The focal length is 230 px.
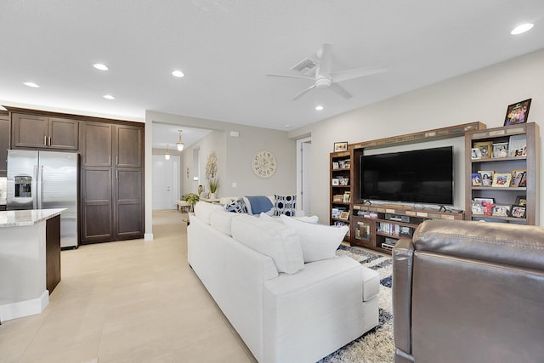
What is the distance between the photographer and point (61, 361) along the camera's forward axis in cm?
152

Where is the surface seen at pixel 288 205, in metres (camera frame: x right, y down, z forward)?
(0.33, 0.47, 4.55)

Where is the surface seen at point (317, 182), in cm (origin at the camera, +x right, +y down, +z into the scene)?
(106, 2, 535)

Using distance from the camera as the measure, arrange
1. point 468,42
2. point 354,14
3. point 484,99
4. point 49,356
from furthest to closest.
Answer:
point 484,99 > point 468,42 > point 354,14 > point 49,356

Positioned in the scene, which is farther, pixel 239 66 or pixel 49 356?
pixel 239 66

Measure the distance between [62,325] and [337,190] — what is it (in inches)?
174

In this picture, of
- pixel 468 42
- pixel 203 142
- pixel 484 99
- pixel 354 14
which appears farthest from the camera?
pixel 203 142

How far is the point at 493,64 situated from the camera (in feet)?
9.02

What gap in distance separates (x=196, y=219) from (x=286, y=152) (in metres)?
3.88

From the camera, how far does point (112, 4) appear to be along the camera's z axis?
185 cm

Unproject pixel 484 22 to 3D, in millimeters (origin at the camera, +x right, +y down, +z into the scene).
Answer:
(1887, -1415, 2041)

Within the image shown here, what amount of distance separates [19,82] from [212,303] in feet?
13.6

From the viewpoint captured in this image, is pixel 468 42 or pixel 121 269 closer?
pixel 468 42

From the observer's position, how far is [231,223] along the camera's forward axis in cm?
205

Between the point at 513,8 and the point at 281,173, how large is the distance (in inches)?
192

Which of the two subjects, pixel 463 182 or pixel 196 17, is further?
pixel 463 182

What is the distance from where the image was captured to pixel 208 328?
1.86 meters

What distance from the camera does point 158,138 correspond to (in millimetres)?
7473

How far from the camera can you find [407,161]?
11.6 ft

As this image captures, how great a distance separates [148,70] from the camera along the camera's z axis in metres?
2.92

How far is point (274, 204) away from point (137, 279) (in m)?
2.54

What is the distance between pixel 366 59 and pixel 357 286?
96.3 inches

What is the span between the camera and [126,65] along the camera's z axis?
2.81m
